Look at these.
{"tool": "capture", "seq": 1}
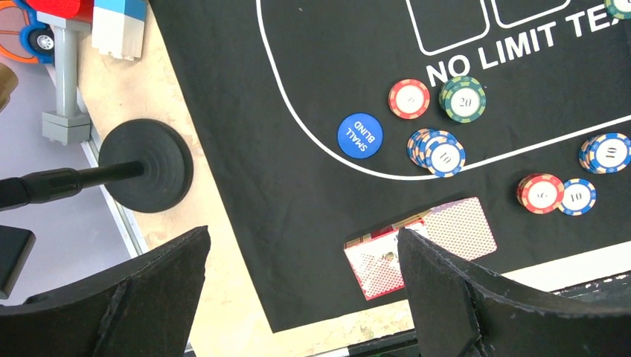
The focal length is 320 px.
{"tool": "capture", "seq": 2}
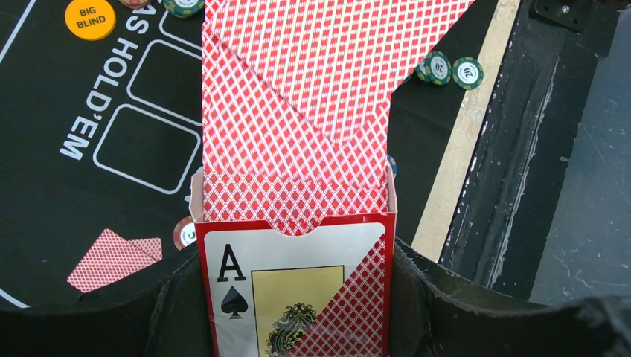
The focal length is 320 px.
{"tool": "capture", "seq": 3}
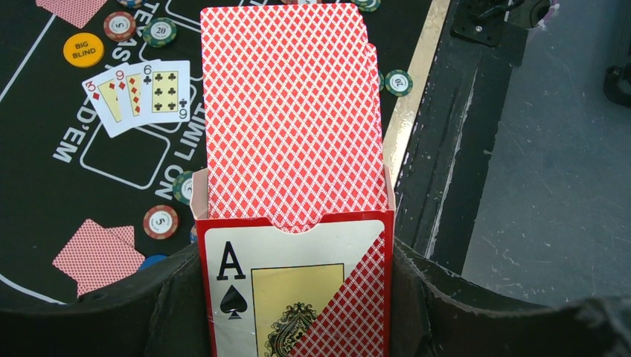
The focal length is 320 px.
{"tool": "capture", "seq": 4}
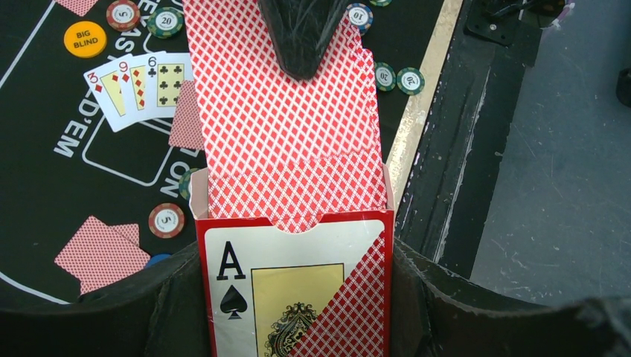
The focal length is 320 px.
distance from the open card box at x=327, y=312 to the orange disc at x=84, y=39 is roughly 47.7 centimeters
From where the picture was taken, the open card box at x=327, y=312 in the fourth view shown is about 10.9 centimeters away.
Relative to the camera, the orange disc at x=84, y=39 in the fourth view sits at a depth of 40.1 centimeters.
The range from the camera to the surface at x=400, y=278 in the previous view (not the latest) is 10.4 centimeters.
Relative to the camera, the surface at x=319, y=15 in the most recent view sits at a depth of 11.1 centimeters.
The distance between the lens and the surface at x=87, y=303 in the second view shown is 6.7 centimeters.
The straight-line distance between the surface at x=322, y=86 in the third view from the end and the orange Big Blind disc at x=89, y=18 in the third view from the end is 36.4 centimeters.
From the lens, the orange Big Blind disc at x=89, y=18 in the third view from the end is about 33.7 centimeters away.
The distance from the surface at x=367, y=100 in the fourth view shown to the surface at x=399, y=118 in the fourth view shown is 32.6 centimeters.
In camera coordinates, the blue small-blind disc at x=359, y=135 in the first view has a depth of 34.6 centimeters.
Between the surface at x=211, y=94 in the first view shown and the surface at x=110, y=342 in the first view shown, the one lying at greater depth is the surface at x=211, y=94 in the first view shown.
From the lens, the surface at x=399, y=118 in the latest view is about 42.9 centimeters away.
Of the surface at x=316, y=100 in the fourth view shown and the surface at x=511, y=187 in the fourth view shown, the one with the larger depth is the surface at x=511, y=187 in the fourth view shown.
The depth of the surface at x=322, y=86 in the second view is 10.9 centimeters.
